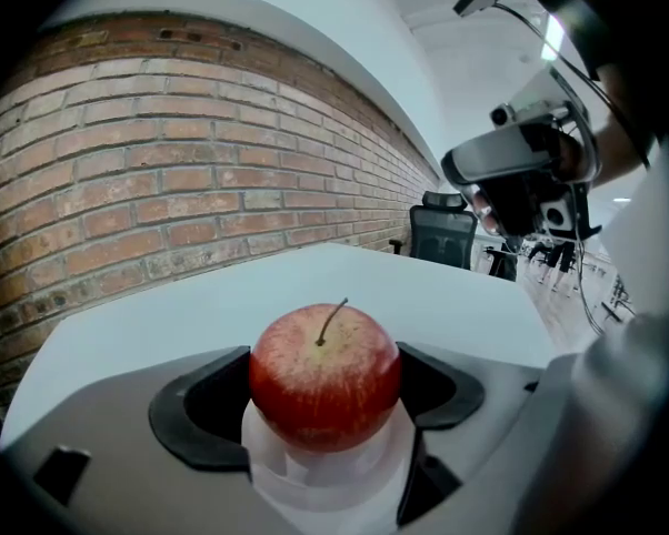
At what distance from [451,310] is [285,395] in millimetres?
235

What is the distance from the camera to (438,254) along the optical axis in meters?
1.076

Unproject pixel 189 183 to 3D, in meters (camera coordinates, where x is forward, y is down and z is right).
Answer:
(0.252, -0.172, -0.289)

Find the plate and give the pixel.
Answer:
(327, 490)

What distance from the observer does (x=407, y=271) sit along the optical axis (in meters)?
0.342

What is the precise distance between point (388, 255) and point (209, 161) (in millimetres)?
489

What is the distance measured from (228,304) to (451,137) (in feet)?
9.437

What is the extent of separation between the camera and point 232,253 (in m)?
0.359

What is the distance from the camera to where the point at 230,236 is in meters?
0.347

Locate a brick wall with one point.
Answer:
(139,179)

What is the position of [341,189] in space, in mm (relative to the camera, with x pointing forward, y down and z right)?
(606, -298, 29)

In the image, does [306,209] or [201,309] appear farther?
[306,209]

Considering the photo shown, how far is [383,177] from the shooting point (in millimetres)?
846

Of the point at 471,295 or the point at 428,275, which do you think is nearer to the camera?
the point at 471,295

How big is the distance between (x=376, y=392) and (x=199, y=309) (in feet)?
0.815

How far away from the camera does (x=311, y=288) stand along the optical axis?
27.2 centimetres

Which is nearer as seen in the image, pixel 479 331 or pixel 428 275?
pixel 479 331

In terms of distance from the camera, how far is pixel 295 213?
47.3cm

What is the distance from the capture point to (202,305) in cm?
20.4

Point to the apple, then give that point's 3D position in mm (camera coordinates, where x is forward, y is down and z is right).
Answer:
(325, 372), at (69, 48, -4)
